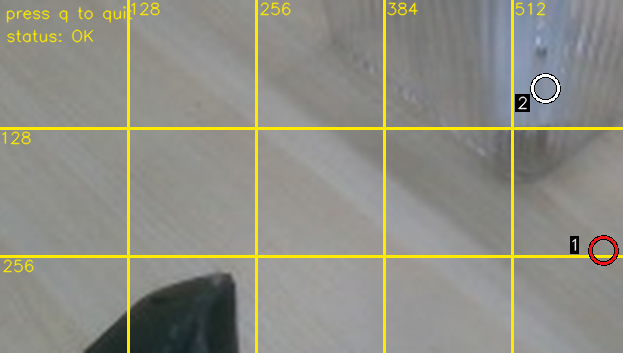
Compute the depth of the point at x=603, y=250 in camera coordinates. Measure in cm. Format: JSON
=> {"value_cm": 20.4}
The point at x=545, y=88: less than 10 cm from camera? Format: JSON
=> {"value": false}
